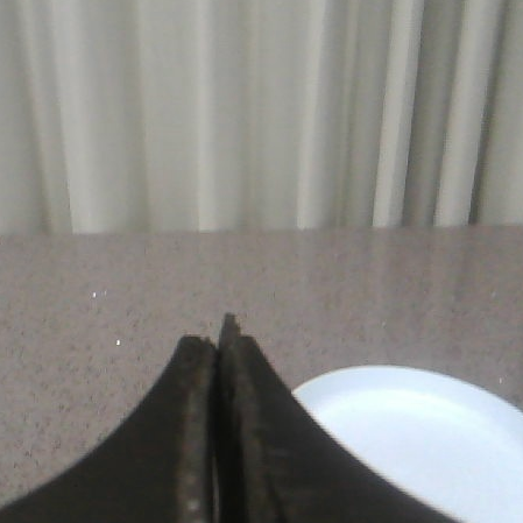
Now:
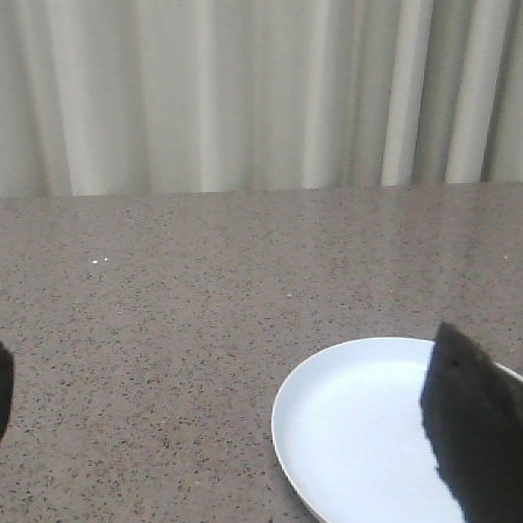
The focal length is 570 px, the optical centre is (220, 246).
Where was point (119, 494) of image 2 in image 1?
hidden
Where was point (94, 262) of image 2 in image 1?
[94, 295]
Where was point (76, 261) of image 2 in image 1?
[76, 293]
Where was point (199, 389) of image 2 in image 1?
hidden
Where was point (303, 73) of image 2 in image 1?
[297, 119]
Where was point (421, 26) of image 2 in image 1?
[408, 77]
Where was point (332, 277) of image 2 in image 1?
[326, 311]
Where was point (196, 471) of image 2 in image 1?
hidden
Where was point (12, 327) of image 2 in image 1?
[12, 356]
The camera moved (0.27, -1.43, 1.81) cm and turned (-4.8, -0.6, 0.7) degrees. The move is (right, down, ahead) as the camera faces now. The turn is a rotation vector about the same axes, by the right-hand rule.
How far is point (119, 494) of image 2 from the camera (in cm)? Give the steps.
Match in image 1: hidden, so can't triangulate
Depth by eye ~ 34.0 cm
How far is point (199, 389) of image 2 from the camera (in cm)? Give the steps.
Match in image 1: hidden, so can't triangulate
Depth by eye ~ 41.7 cm
